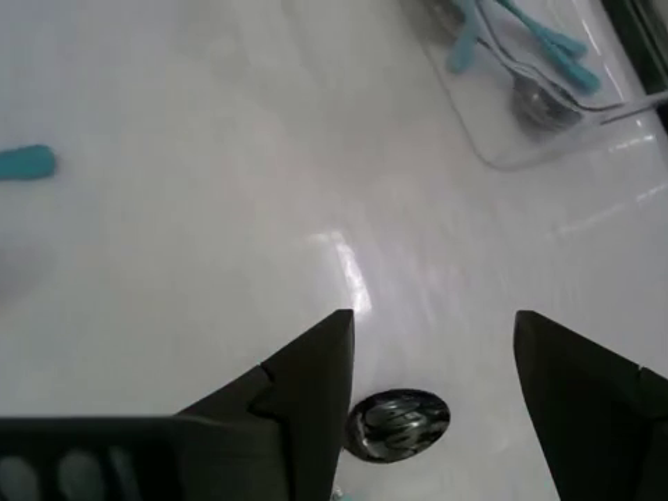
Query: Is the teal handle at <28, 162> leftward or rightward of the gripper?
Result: Pretty sure it's left.
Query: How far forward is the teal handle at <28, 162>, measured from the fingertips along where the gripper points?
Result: 175 mm in the pointing direction.
